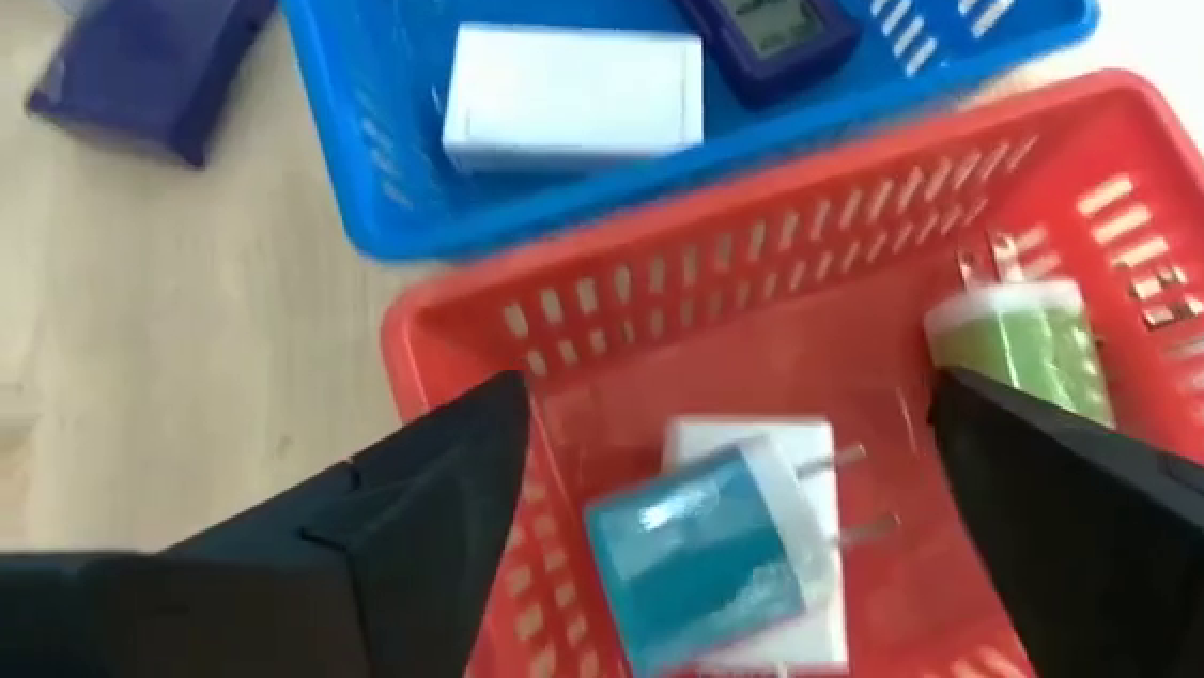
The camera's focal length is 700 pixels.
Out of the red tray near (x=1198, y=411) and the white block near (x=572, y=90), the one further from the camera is the white block.
